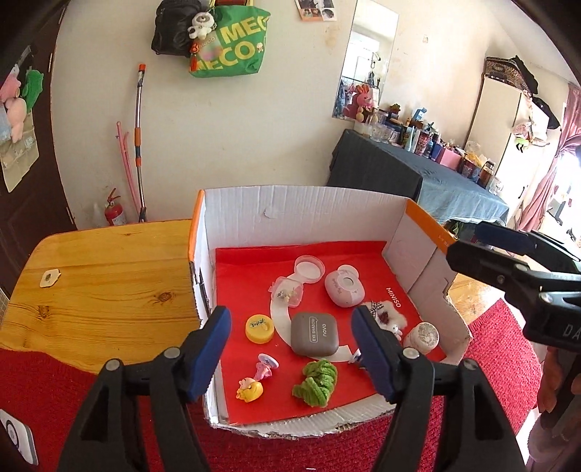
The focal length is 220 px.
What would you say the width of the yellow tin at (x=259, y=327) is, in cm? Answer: 3.1
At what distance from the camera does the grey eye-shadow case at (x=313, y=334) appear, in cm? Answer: 21.5
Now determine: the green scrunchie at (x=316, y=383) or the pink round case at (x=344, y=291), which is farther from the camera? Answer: pink round case
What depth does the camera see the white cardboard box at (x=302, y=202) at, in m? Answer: 0.279
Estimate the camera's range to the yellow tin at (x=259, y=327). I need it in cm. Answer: 21.8
